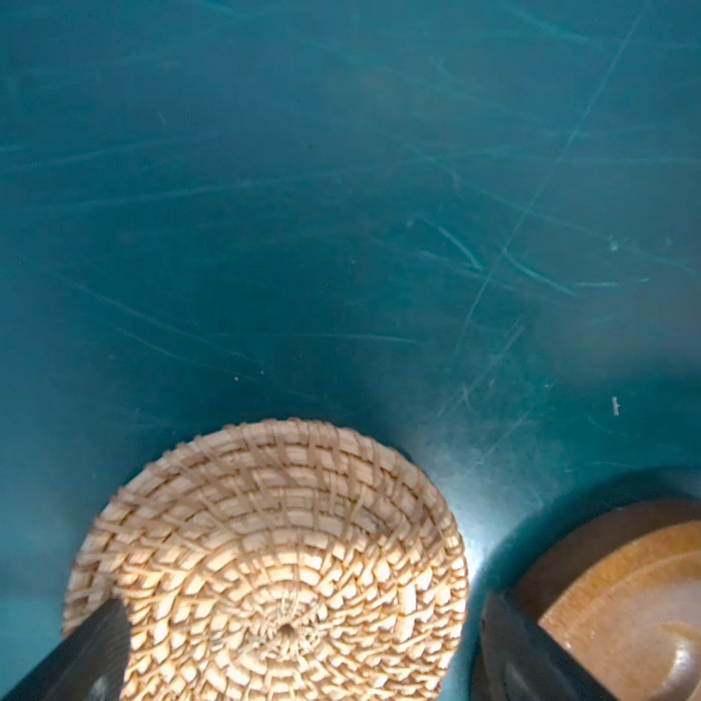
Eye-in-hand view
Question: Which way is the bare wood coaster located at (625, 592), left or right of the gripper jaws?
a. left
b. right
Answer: b.

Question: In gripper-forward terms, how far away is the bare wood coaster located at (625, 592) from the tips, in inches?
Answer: 0.4 inches

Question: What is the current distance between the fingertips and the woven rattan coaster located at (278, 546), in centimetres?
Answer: 1.1 centimetres

